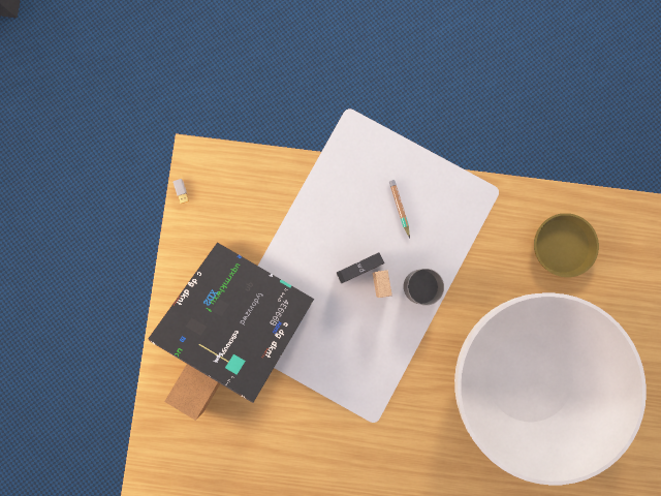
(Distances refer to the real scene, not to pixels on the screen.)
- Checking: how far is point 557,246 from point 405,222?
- 23 centimetres
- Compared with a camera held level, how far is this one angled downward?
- 86°
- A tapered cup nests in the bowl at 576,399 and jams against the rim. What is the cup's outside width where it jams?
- 24 centimetres
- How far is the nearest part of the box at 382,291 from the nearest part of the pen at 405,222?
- 6 centimetres
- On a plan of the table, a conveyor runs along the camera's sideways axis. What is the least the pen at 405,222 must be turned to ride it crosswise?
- 17°
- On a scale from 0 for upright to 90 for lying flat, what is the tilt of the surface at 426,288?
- 90°
